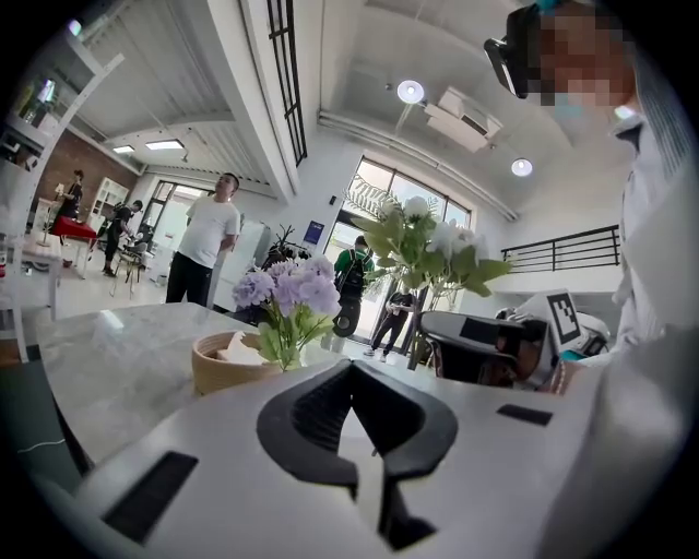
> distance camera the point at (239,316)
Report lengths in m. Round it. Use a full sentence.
Looking through the camera, the point at (239,316) is about 2.66 m away.
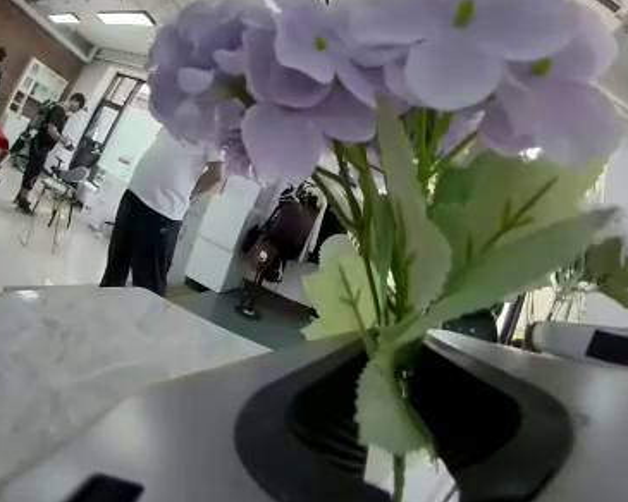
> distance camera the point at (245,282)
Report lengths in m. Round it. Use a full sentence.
Looking through the camera, the point at (245,282) is about 3.63 m away.
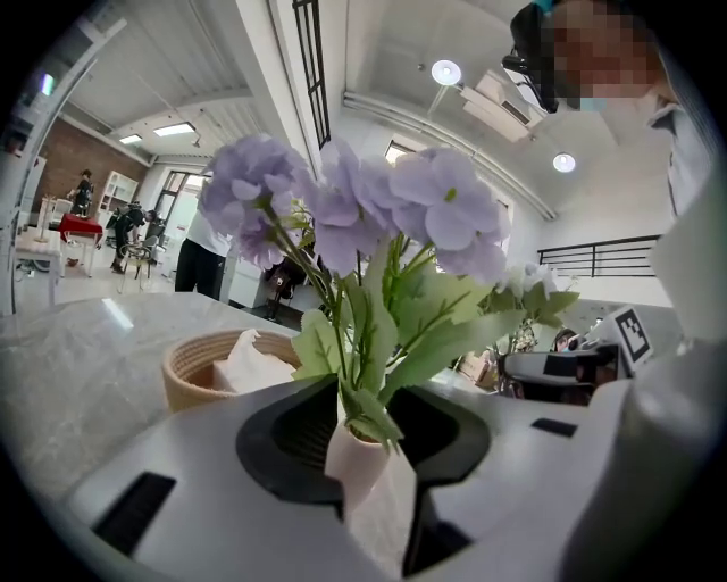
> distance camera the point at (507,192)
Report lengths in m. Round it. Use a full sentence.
Looking through the camera, the point at (507,192) is about 3.62 m away.
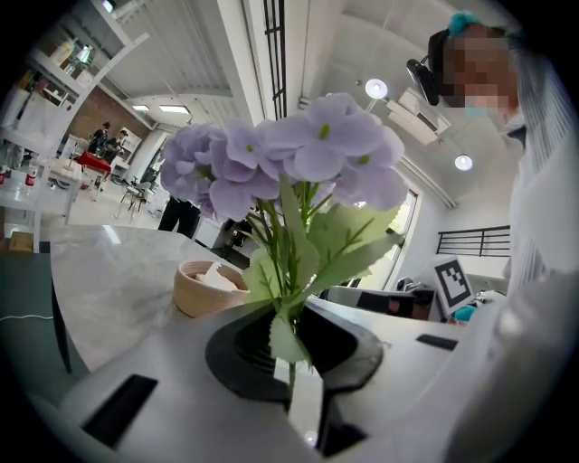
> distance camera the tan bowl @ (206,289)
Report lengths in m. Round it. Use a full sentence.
Looking through the camera, the tan bowl @ (206,289) is about 0.27 m away.
